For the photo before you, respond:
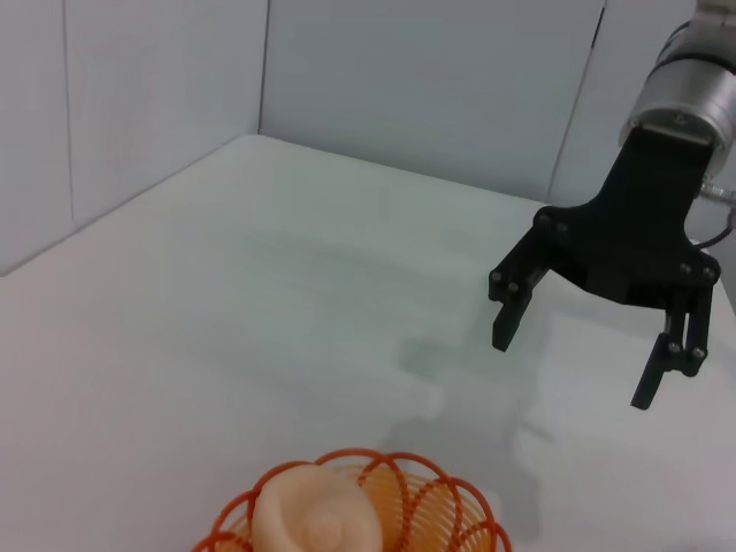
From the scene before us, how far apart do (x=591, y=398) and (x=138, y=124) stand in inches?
18.65

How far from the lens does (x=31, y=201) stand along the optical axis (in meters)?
0.55

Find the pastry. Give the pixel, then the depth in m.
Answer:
[313, 515], 0.313 m

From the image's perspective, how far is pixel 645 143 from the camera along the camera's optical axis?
1.217 ft

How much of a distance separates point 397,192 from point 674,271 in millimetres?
499

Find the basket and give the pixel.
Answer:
(432, 506)

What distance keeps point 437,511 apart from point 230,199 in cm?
47.0

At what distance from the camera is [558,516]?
0.42m

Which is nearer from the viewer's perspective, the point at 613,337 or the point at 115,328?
the point at 115,328

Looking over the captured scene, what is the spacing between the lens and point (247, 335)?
52.3 cm

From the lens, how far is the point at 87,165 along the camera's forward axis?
61.2cm

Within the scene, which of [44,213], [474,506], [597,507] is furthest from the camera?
[44,213]

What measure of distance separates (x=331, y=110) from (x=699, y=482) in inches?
25.24

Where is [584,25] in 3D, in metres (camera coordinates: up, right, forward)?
(0.293, 0.259, 0.817)

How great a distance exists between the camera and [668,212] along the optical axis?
0.36 metres

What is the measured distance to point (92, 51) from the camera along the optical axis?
57.5 centimetres

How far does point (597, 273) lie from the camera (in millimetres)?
376

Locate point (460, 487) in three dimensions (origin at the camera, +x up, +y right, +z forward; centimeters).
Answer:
(-10.8, 5.2, 36.4)

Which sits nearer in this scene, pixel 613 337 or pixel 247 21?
pixel 613 337
